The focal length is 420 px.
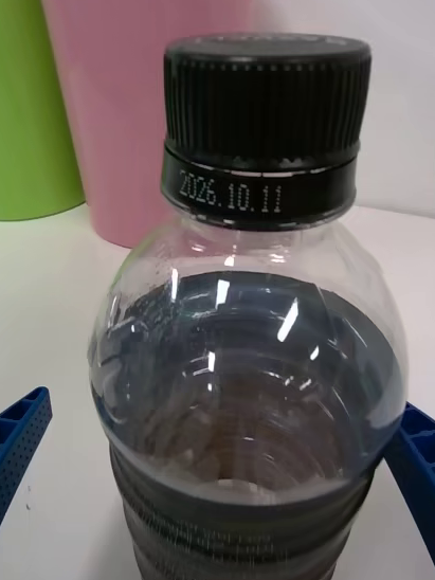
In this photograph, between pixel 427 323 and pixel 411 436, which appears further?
pixel 427 323

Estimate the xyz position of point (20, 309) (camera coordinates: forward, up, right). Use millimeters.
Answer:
(293, -14, -141)

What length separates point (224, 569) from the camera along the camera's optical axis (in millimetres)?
88

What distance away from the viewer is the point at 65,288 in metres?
0.314

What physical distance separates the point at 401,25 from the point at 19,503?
0.420 m

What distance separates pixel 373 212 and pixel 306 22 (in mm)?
183

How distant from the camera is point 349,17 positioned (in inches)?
13.51

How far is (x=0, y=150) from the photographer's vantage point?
0.358 m

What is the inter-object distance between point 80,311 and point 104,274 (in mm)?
46

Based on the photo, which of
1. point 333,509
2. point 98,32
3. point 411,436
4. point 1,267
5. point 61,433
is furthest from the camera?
point 1,267

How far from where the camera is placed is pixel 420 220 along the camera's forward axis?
1.311 ft

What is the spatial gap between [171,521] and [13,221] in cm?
39.1

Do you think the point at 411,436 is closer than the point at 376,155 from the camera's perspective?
Yes

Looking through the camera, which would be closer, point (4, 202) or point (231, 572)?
point (231, 572)

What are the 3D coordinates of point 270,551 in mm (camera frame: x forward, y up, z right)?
(83, -52, 10)

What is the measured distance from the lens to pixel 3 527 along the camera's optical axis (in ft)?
0.580

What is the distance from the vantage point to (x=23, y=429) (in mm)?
114

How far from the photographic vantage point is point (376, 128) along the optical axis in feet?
1.263

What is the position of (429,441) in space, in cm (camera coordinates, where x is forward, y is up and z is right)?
(11.1, -4.0, 5.5)

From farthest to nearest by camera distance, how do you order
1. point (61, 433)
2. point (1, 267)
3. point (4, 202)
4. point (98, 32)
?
point (4, 202)
point (1, 267)
point (98, 32)
point (61, 433)

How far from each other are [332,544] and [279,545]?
0.025 meters

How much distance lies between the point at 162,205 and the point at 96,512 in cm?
22.2

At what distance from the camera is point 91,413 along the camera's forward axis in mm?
224
